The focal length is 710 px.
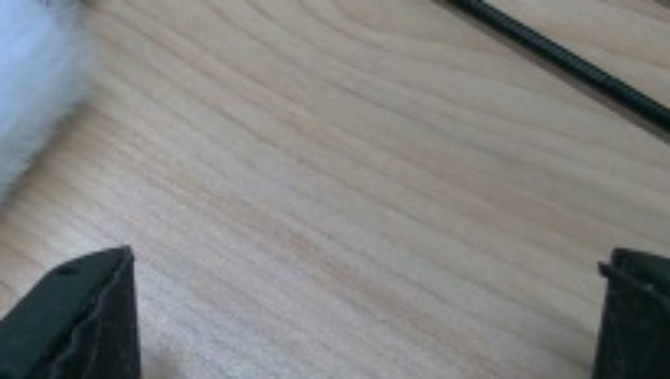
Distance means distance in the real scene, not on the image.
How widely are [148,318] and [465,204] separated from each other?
0.057 metres

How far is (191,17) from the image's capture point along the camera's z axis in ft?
0.488

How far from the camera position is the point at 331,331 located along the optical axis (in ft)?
0.360

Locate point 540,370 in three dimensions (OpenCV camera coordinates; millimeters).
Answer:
(31, 28, 107)

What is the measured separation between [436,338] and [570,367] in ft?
0.067

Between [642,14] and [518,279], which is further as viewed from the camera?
[642,14]

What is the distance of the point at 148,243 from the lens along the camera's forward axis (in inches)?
4.64

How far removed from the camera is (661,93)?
0.456 ft

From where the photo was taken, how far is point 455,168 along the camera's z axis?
0.128m

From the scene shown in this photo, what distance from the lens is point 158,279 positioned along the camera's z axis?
0.114 m

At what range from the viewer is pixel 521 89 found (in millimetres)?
139

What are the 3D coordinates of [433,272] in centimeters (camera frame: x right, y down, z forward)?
(1.6, 1.4, 11.6)

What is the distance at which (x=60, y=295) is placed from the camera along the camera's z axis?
3.02 inches

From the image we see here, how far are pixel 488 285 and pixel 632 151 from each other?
4.0 centimetres

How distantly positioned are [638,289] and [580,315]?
0.033 metres

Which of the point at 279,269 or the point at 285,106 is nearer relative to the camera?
the point at 279,269

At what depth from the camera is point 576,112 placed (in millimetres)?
136

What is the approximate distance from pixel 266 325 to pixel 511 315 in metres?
0.039

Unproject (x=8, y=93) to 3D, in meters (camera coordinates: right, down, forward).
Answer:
(-0.057, -0.017, 0.122)

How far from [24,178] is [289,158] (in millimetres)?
48
